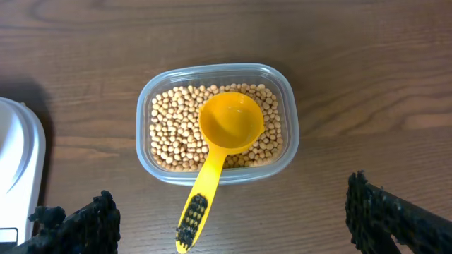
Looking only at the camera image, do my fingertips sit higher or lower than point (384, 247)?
Higher
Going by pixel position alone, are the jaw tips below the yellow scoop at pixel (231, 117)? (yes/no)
Yes
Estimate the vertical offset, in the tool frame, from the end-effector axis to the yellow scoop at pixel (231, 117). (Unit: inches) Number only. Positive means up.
-0.9
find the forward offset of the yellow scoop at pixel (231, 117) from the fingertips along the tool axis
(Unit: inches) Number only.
6.1
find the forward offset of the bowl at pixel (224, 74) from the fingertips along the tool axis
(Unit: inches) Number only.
6.9
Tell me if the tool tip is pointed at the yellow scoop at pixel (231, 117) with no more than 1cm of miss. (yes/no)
No
